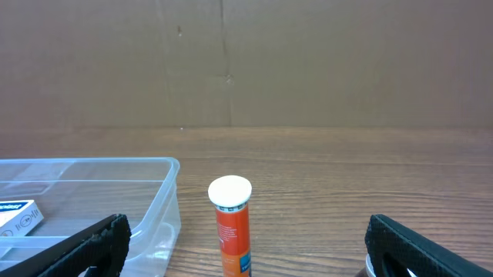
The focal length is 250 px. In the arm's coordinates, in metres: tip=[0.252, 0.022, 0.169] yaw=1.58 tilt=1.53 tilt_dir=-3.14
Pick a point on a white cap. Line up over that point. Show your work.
White cap: pixel (229, 188)
Going straight down, the gripper lands: below the picture
Offset right in the picture ≈ -0.013 m
Offset up in the picture ≈ 0.090 m
Picture right, in the arm's axes = (cos(yaw), sin(yaw)) = (cos(1.58), sin(1.58)) = (-0.009, 1.000)
Picture up, in the arm's axes = (-sin(yaw), cos(yaw)) = (-1.000, -0.009)
Move = offset right * picture right + offset up * picture up = -0.013 * (-0.009, 1.000) + 0.090 * (-1.000, -0.009) = (-0.090, -0.014) m
Goal = tip + move = (0.252, 0.022) + (-0.090, -0.014) = (0.162, 0.008) m
Length of the move = sqrt((-0.090)^2 + (-0.014)^2) = 0.091 m
Lined up before moving (within 0.02 m)? 0.091 >= 0.02, so no
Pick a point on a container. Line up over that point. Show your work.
Container: pixel (82, 189)
Going straight down, the gripper lands: below the picture
Offset right in the picture ≈ -0.241 m
Offset up in the picture ≈ 0.218 m
Picture right, in the arm's axes = (cos(yaw), sin(yaw)) = (cos(1.58), sin(1.58)) = (-0.009, 1.000)
Picture up, in the arm's axes = (-sin(yaw), cos(yaw)) = (-1.000, -0.009)
Move = offset right * picture right + offset up * picture up = -0.241 * (-0.009, 1.000) + 0.218 * (-1.000, -0.009) = (-0.216, -0.243) m
Goal = tip + move = (0.252, 0.022) + (-0.216, -0.243) = (0.036, -0.221) m
Length of the move = sqrt((-0.216)^2 + (-0.243)^2) = 0.325 m
Lined up before moving (within 0.02 m)? 0.325 >= 0.02, so no
